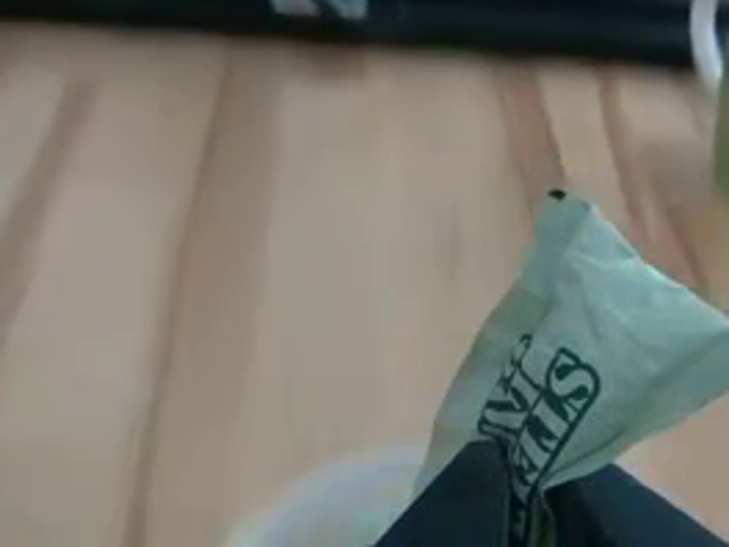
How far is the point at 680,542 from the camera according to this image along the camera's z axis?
0.074m

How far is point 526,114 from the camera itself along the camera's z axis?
462 millimetres

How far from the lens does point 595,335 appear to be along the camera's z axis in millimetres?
101

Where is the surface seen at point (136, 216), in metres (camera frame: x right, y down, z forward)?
(-0.091, -0.022, 0.379)

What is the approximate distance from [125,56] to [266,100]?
3.17 inches

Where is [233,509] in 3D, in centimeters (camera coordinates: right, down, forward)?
(-3.9, 7.2, 27.5)

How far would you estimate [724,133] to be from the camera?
1.323 ft

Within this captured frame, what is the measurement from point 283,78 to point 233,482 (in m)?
0.253

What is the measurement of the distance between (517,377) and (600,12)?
0.468m

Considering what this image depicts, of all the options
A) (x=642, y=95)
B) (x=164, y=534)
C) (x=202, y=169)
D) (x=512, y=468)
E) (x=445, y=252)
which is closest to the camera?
(x=512, y=468)

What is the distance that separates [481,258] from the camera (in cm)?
37.1

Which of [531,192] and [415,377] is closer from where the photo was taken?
[415,377]

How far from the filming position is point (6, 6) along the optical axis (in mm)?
491

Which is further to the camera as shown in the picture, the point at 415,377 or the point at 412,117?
the point at 412,117

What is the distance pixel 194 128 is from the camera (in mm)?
432

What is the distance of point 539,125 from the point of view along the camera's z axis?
45.6cm

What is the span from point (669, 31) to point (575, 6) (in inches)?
2.25

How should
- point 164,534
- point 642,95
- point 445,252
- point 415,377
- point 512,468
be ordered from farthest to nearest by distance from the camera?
1. point 642,95
2. point 445,252
3. point 415,377
4. point 164,534
5. point 512,468

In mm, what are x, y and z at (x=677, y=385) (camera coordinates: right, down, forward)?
(34, 12, 95)

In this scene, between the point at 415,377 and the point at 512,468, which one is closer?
the point at 512,468

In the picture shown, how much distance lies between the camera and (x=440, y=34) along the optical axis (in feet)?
1.637

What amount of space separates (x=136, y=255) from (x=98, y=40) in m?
0.178

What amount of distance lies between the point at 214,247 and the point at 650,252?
18.3cm
